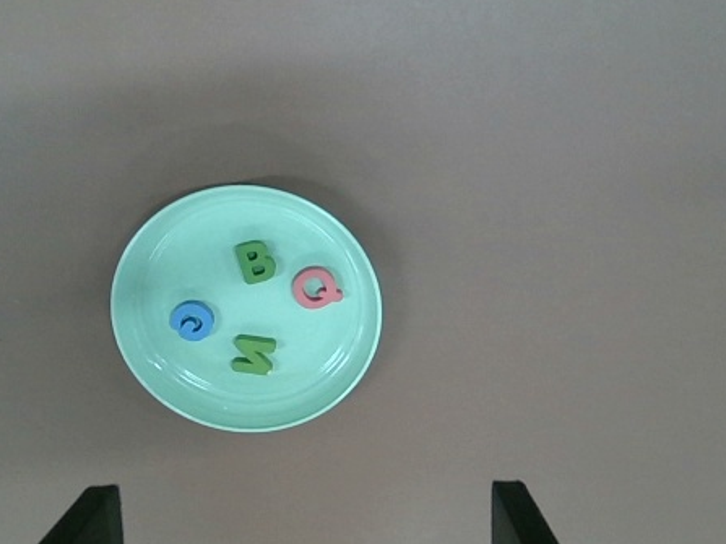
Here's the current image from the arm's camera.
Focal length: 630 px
what is distance of the surface at x=699, y=432 to the camera
Roughly is fine.
about 55 centimetres
Distance of the surface at x=457, y=78 from the lens? Roughly is fine.
about 44 centimetres
How much farther from the camera is the surface at x=580, y=543 than the surface at x=172, y=262? Roughly is fine.
about 12 centimetres
How far would I have to move to get from the surface at x=699, y=432 to the surface at x=455, y=382 in a straight line? Roughly is fine.
about 22 centimetres
What's the length of the vector from the surface at x=51, y=184 to the surface at x=645, y=93? Roughly is fine.
about 43 centimetres
Compare the depth of the surface at x=51, y=184 and the surface at x=455, y=382. Which is farther?
the surface at x=455, y=382
